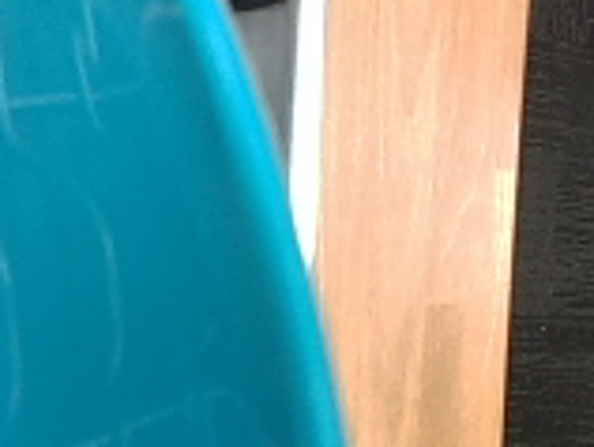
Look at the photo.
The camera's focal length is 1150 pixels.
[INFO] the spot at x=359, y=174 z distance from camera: 0.358 m.
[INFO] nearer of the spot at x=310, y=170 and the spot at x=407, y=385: The spot at x=310, y=170.
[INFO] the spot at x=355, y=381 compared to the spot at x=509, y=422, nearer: The spot at x=355, y=381.
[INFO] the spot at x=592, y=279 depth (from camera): 1.502 m.
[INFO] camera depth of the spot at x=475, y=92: 0.383 m.
